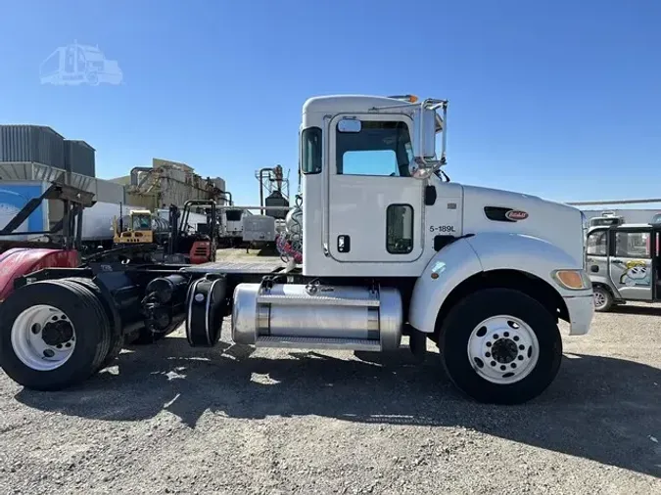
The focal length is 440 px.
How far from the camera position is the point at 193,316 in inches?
193

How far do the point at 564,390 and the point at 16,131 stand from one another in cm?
5208

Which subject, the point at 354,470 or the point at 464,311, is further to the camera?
the point at 464,311

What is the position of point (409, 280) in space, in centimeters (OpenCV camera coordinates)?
(90, 37, 506)

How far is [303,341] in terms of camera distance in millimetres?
4672

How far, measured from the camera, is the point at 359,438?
3.63 meters

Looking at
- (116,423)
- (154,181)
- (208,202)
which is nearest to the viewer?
(116,423)

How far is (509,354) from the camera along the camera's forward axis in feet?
14.3

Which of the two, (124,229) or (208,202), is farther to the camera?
(124,229)

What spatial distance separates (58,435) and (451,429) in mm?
3277

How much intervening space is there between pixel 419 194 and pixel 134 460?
3557 millimetres

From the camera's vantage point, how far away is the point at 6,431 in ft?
12.1

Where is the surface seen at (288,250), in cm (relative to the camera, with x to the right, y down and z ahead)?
(-55, 4, 579)

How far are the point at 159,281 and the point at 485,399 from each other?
383 cm

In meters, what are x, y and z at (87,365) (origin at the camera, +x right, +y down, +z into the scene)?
(-2.51, 1.22, 4.59)

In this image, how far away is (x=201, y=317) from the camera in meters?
4.91

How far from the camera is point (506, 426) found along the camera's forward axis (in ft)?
12.8

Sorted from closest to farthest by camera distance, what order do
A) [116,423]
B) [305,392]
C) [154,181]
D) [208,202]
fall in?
[116,423] < [305,392] < [208,202] < [154,181]

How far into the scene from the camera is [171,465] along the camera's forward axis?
126 inches

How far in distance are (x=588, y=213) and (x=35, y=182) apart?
26635mm

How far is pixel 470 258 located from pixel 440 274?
0.34 m

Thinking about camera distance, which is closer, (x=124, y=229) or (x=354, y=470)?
(x=354, y=470)

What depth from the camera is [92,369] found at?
464 cm
